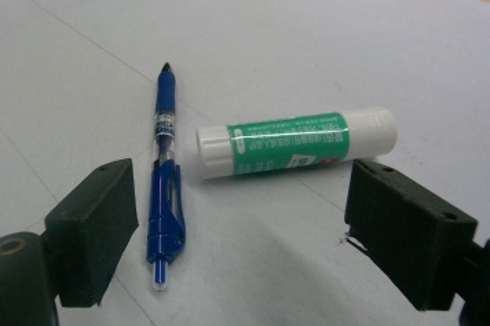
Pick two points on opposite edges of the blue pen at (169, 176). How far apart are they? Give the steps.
Actual size ≈ 1.4 cm
Edges: (152, 176), (180, 176)
Apparent size = 180 - 152 = 28 px
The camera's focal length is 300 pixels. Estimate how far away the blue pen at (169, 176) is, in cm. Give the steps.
Distance = focal length × actual size / apparent size = 300 × 1.4 / 28 = 15.0 cm
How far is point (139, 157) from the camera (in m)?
0.164
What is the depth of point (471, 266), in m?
0.061
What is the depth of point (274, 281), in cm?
12.2
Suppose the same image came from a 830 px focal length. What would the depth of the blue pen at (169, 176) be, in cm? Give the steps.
Distance = focal length × actual size / apparent size = 830 × 1.4 / 28 = 41.5 cm
